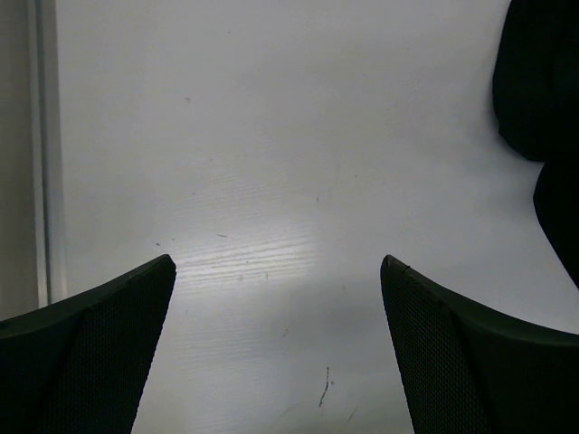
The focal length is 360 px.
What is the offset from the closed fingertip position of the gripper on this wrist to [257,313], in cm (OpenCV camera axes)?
(-2.9, 8.4, 23.5)

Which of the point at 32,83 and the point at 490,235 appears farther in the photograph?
the point at 32,83

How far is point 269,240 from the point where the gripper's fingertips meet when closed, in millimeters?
250

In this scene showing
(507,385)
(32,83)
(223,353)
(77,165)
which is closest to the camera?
(507,385)

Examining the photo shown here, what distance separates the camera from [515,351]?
59 millimetres

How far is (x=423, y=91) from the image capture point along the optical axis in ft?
1.401

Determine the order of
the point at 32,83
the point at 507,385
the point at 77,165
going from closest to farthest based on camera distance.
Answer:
the point at 507,385 → the point at 77,165 → the point at 32,83

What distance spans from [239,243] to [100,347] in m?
0.307

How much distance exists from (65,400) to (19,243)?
429 millimetres

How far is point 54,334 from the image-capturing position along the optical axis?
74 millimetres

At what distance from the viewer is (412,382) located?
10.8 centimetres

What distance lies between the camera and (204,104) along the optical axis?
42.7 cm

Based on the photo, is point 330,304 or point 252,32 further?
point 252,32

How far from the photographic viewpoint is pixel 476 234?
1.299 ft

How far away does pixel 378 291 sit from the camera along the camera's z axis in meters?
0.387

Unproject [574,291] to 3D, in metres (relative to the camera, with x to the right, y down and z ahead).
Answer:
(0.312, 0.078, 0.384)

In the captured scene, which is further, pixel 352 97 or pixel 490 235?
pixel 352 97

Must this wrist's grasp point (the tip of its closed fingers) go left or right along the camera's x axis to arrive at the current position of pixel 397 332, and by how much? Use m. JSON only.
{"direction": "right", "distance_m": 0.044}

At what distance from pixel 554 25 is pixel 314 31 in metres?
0.283

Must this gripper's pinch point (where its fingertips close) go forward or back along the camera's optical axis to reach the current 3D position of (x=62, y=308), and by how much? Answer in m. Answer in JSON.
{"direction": "back", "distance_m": 0.060}

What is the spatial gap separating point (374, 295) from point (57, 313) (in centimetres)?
34.0

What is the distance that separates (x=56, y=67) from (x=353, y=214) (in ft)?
1.351

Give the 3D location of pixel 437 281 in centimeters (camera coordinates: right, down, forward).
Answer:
(16.2, 6.7, 38.8)

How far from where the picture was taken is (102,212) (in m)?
0.406

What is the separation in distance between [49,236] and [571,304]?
594 mm

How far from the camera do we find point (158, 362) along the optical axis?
376mm

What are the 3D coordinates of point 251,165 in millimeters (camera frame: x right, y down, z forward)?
(-45, -64, 414)
